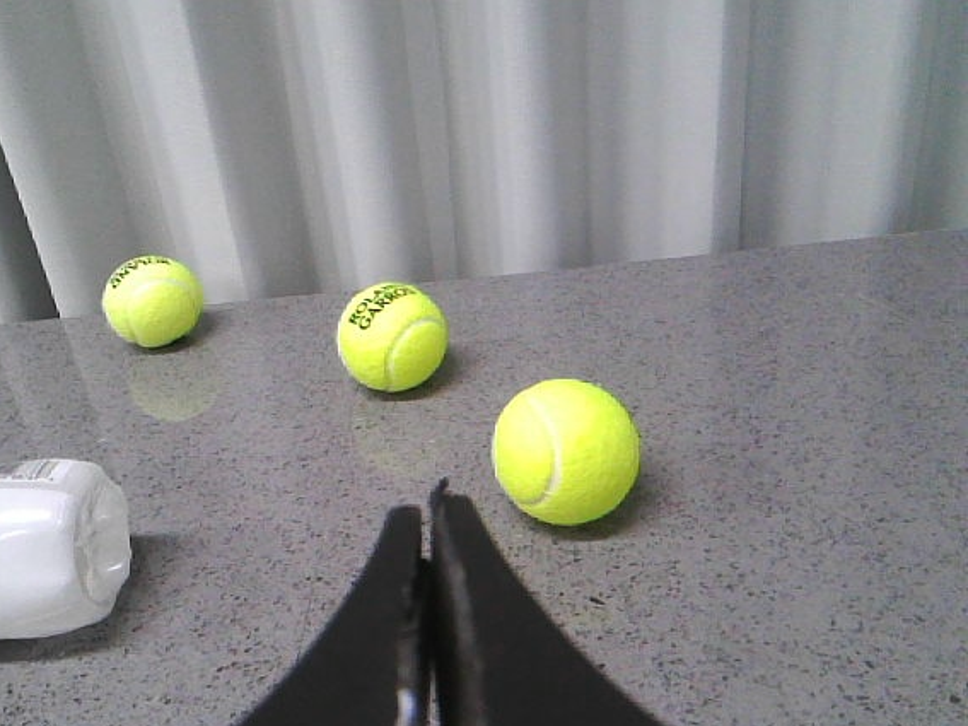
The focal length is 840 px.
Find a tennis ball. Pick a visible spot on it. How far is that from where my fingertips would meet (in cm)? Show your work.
Where the fingertips would meet: at (437, 564), depth ~ 11.7 cm
Tennis ball: at (564, 451), depth ~ 36.2 cm
Ahead = object depth - fingertip depth = 36.2 - 11.7 = 24.5 cm
Right of the fingertips ~ 6.1 cm
Down from the fingertips ~ 1.9 cm
Straight-line distance = sqrt(ahead**2 + right**2 + down**2) = sqrt(24.5**2 + 6.1**2 + 1.9**2) = 25.3 cm
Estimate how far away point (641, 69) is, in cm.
63.1
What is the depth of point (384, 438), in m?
0.480
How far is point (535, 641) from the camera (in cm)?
7.8
